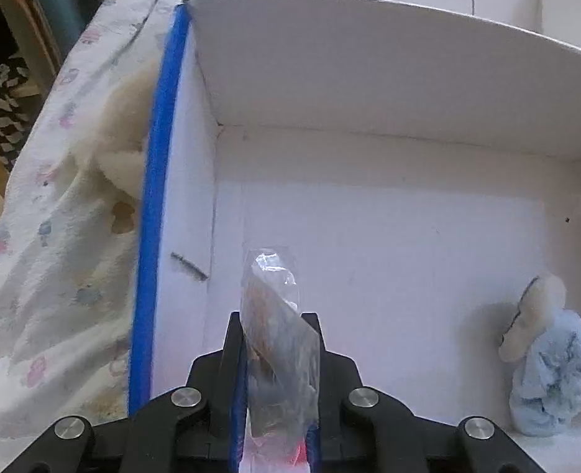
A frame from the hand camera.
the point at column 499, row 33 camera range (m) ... 0.15
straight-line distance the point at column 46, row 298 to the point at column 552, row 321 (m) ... 0.34
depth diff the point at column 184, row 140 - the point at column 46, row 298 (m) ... -0.07
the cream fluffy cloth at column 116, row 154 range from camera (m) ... 0.24
